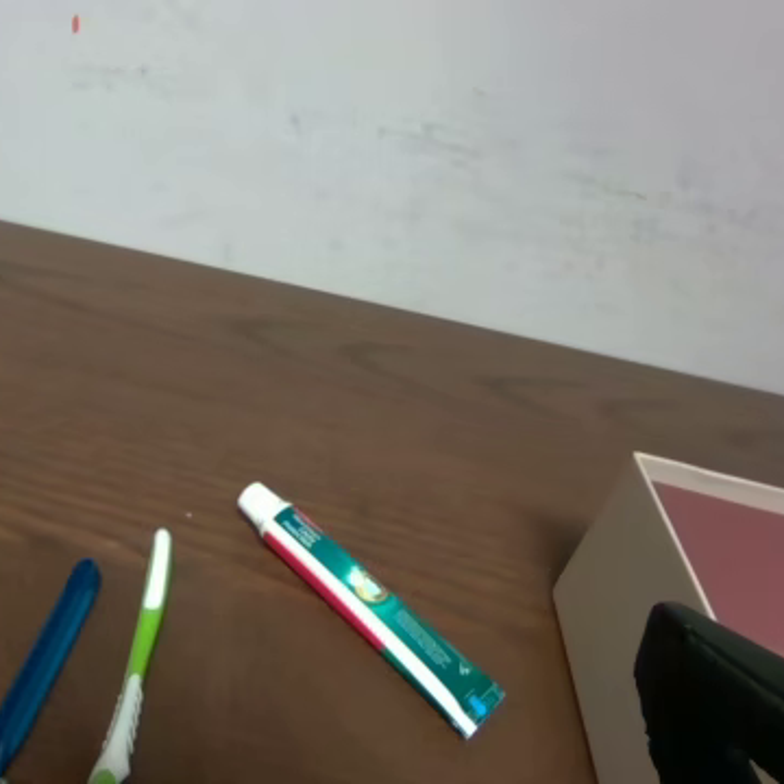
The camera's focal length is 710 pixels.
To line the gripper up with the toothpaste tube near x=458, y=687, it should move 70 mm to the right and 159 mm down.
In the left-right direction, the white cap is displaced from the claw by 13 mm to the left.
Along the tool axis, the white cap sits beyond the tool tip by 213 mm.
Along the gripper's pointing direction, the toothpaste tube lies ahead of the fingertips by 133 mm.
